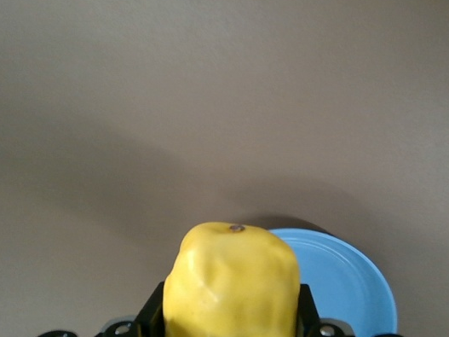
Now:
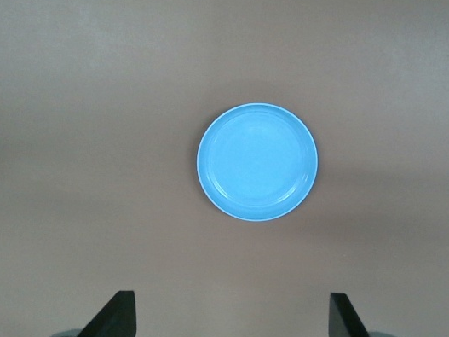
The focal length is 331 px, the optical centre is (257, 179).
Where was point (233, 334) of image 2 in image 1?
out of view
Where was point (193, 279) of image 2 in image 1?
out of view
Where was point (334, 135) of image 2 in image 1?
[424, 317]
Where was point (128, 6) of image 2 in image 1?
out of view
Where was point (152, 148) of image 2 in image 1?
[125, 228]
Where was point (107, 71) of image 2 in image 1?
[97, 79]
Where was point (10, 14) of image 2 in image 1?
out of view
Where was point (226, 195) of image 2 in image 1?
out of view
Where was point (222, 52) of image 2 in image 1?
[304, 124]
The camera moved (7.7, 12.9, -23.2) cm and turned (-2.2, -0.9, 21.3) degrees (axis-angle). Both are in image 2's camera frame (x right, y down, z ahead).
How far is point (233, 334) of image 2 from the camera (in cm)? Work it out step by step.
In image 1: out of view, so can't triangulate
Estimated depth ≈ 64.9 cm
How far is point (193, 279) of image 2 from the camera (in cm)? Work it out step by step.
In image 1: out of view, so can't triangulate
Estimated depth ≈ 61.4 cm
